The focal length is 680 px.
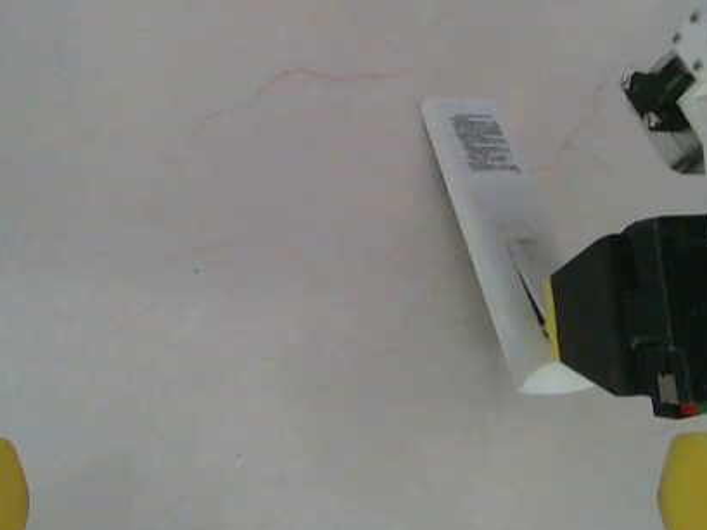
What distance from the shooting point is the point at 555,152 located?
43.4 cm

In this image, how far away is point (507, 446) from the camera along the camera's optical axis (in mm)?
364

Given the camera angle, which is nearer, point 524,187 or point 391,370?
point 391,370

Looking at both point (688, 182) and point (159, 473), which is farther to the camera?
point (688, 182)

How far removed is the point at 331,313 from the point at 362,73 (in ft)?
0.49

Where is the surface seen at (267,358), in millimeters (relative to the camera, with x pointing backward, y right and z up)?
(-334, -42, -45)

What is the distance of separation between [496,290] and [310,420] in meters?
0.12

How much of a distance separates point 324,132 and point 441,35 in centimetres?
11.5

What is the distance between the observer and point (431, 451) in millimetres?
349

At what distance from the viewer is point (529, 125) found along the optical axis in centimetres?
43.4

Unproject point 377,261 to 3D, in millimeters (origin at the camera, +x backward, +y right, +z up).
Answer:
(-370, 13, 2)

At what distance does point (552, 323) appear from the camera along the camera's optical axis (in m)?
0.29

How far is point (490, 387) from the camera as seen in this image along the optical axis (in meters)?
0.37

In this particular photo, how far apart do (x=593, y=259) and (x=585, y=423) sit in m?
0.16

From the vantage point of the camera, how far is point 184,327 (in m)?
0.33

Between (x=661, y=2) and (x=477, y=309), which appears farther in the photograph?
(x=661, y=2)

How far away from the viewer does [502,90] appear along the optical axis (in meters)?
0.43
